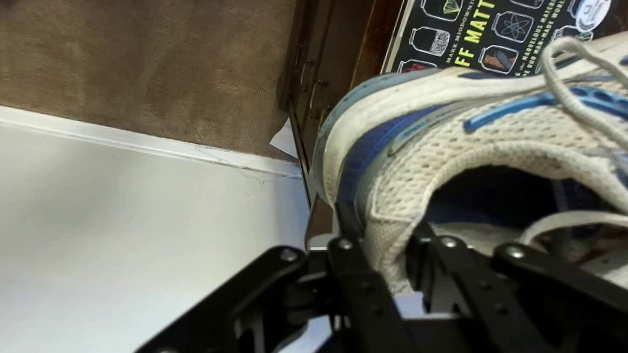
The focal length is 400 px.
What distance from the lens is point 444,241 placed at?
130 millimetres

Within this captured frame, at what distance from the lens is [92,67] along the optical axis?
1.16 m

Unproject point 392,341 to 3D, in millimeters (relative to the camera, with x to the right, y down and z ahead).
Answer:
(15, 32, 77)

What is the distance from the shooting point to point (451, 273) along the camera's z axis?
4.16 inches

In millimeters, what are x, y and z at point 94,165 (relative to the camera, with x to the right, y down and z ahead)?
(-613, -29, 1092)

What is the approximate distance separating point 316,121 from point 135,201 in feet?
1.93

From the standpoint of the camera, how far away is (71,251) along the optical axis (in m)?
0.80

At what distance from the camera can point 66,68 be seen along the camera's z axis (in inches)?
45.34

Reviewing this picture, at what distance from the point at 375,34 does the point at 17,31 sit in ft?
3.74

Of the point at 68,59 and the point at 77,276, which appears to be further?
the point at 68,59

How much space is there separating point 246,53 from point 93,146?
540 mm

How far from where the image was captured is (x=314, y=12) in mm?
915

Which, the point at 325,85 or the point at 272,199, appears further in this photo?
the point at 272,199

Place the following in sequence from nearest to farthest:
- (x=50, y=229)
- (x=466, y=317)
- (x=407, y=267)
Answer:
(x=466, y=317) → (x=407, y=267) → (x=50, y=229)

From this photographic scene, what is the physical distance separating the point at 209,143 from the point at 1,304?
76.6 centimetres

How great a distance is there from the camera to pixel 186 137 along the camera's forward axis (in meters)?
1.31

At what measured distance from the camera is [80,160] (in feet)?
3.61

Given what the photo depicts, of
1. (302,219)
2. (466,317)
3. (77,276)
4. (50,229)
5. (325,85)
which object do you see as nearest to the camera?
(466,317)

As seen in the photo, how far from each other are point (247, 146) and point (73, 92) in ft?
1.79

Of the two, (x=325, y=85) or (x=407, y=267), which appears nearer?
(x=407, y=267)

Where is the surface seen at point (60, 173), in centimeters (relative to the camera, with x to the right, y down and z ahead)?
(-66.4, -0.8, 102.1)

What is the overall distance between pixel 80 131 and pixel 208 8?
54.9cm

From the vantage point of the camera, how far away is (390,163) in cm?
14.8
